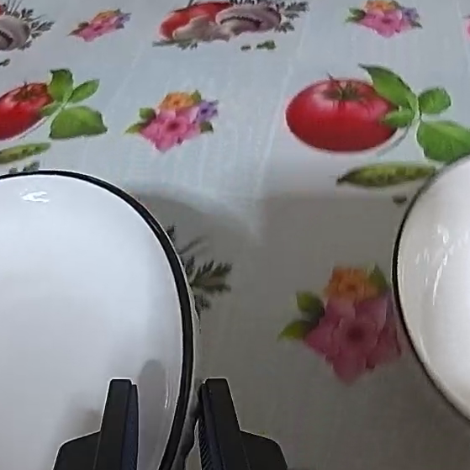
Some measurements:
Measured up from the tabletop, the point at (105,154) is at 0.0 centimetres.
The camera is 20.5 centimetres above the tabletop.
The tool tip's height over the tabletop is 8.3 centimetres.
